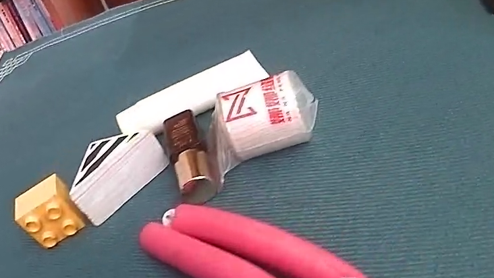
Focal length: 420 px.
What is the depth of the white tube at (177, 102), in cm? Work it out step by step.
Real span ≈ 10.2 cm
Opposite edges: (120, 129), (261, 64)
Span in pixels = √((261 − 120)² + (129 − 64)²) = 155 px
Distance = focal length × real span ÷ span in pixels = 420 × 10.2 ÷ 155 = 27.6 cm
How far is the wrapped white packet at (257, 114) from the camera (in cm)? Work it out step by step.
Real span ≈ 3.6 cm
Opposite edges: (245, 85), (273, 150)
Span in pixels = √((273 − 245)² + (150 − 85)²) = 71 px
Distance = focal length × real span ÷ span in pixels = 420 × 3.6 ÷ 71 = 21.3 cm
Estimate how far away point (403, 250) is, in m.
0.159
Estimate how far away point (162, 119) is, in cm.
25.4
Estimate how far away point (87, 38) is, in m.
0.474
